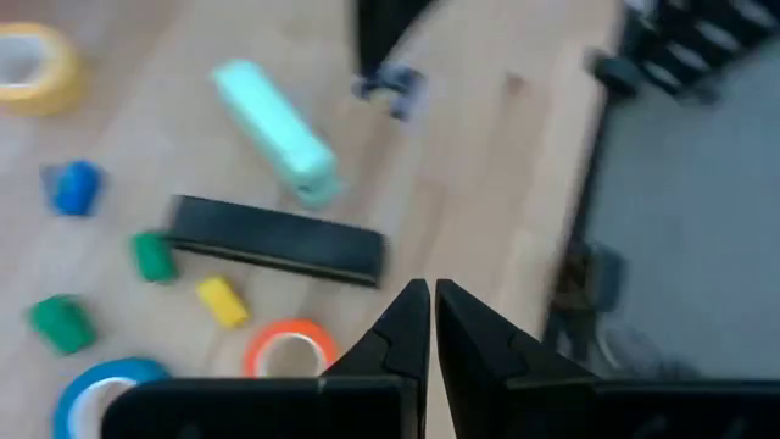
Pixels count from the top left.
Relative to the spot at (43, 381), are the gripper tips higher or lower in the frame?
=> In the frame, the gripper tips appear higher than the spot at (43, 381).
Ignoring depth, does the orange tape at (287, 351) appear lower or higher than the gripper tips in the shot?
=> In the shot, the orange tape at (287, 351) appears lower than the gripper tips.
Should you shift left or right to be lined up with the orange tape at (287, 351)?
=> I'd say left.
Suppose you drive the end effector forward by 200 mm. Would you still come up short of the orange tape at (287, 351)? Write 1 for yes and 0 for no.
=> 0
